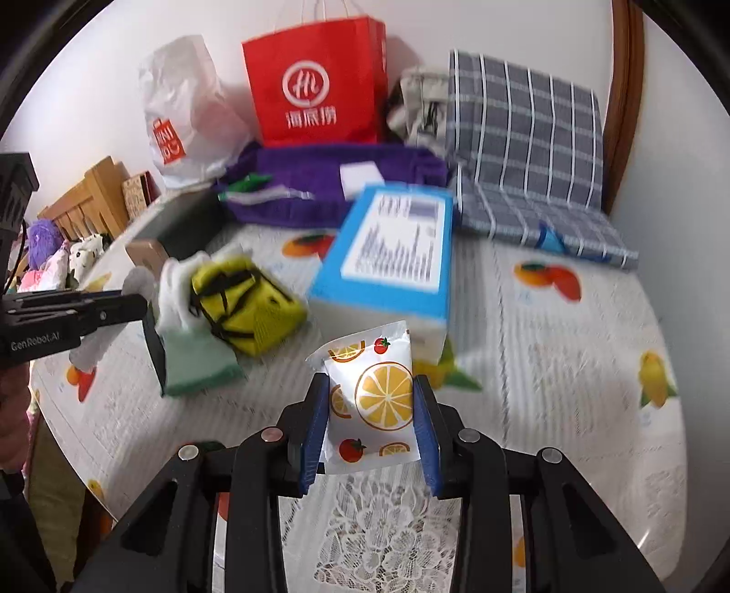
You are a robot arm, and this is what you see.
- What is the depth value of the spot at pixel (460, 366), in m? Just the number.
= 0.198
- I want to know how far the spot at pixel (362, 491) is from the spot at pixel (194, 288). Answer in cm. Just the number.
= 20.3
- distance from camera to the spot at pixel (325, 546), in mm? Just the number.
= 122
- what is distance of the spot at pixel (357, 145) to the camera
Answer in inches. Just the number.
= 16.5
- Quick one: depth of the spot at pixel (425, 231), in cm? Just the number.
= 20.7
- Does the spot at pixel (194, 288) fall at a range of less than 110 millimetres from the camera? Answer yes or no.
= No
